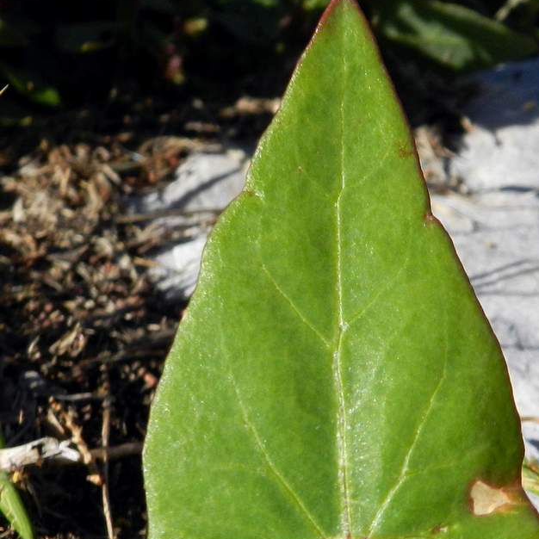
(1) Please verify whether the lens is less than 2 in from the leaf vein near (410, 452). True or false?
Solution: False
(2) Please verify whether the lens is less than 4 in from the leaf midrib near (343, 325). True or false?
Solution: False
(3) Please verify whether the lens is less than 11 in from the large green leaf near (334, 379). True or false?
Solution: True
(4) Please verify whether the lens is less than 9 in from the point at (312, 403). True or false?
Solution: True
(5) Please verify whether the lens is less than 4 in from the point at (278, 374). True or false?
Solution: False
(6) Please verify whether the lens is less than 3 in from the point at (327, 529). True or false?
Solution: False
